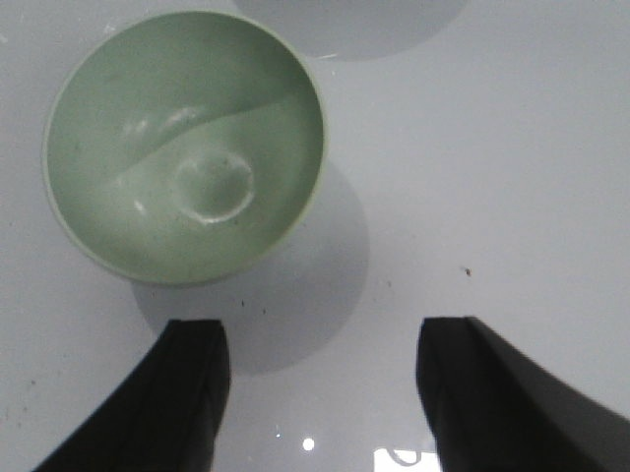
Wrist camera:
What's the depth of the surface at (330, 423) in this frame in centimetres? 25.5
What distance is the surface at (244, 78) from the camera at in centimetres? 27.8
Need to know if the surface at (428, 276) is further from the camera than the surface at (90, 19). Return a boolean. false
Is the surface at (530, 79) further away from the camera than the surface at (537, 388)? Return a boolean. true
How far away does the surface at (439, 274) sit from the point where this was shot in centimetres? 27.1
